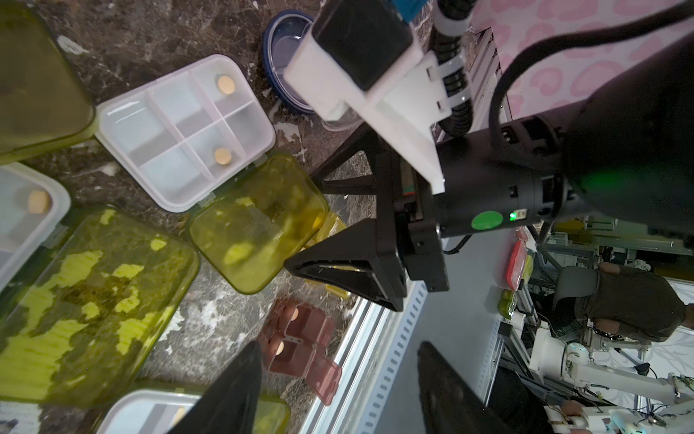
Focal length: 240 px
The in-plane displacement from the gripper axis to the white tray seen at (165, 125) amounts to 10.5 cm to the left and 6.8 cm up.
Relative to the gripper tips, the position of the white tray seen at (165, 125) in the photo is higher.
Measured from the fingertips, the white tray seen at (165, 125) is 15.5 cm away.
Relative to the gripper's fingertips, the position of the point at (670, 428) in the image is lower.
